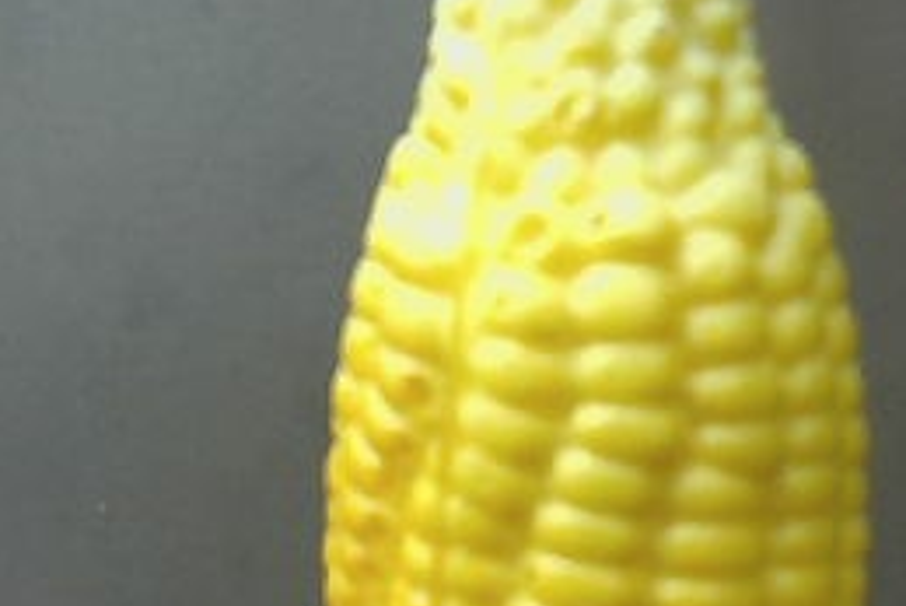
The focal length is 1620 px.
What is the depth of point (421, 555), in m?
0.119
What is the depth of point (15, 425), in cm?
20.3
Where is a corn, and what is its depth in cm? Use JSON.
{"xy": [599, 464], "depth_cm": 11.3}
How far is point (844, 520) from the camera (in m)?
0.121
